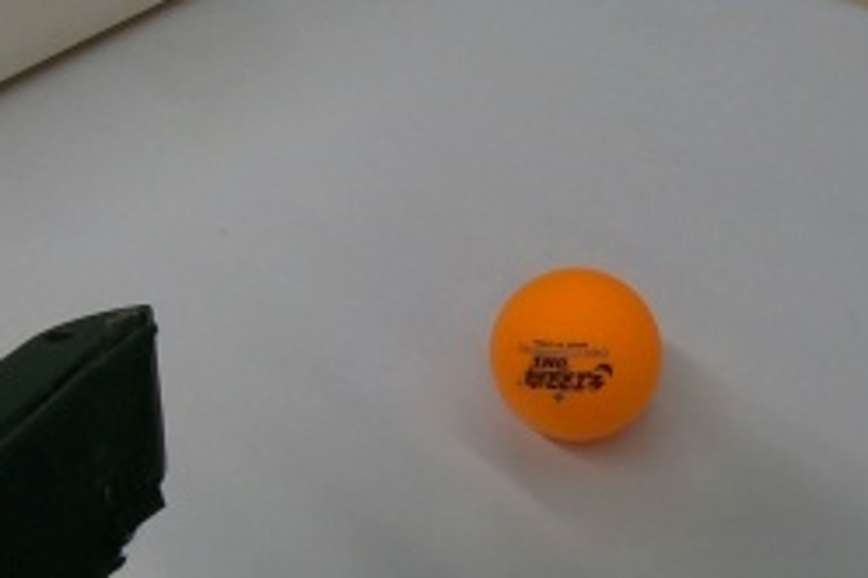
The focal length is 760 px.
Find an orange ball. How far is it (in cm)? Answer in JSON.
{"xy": [575, 355], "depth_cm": 16.3}
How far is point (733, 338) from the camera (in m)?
0.204
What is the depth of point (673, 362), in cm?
20.0
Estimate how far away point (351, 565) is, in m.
0.169
